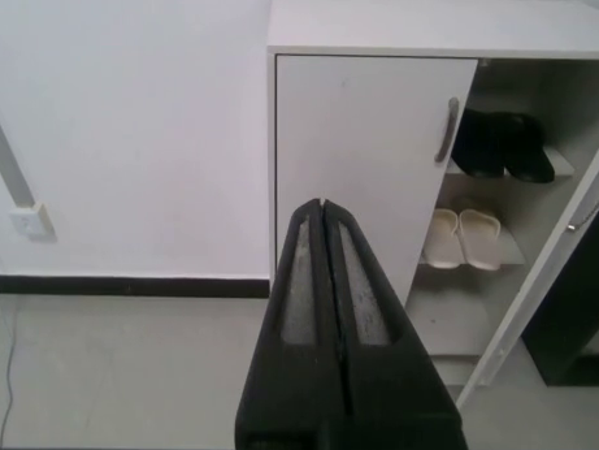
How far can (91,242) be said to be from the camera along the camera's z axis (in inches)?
42.32

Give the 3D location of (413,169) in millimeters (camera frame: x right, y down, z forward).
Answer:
(165, -80, 624)

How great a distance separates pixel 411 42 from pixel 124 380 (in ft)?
3.136

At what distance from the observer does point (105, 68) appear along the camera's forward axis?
79.9 centimetres

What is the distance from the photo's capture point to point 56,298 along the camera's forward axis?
1177mm

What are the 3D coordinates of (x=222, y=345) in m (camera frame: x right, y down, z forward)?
(-0.199, 0.311, 1.096)

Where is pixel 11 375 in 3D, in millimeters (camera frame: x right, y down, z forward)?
(-707, 368, 1014)

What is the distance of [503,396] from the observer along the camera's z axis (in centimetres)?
104.0

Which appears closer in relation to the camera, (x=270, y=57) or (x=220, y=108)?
(x=270, y=57)

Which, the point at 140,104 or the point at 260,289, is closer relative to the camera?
the point at 140,104

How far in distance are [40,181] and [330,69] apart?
764mm

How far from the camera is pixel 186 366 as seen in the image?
3.439 ft

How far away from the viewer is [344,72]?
0.524 metres

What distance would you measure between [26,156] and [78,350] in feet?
1.623

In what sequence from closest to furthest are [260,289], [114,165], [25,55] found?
[25,55], [114,165], [260,289]

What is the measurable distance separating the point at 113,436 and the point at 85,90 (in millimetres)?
736

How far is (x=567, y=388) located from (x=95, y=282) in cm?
125.3

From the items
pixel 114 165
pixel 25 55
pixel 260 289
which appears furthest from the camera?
pixel 260 289

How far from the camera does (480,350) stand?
3.140 feet

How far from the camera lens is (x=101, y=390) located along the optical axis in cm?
99.4

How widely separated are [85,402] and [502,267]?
39.54 inches

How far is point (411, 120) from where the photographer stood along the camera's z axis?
0.573 m

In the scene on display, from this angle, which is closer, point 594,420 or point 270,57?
point 270,57
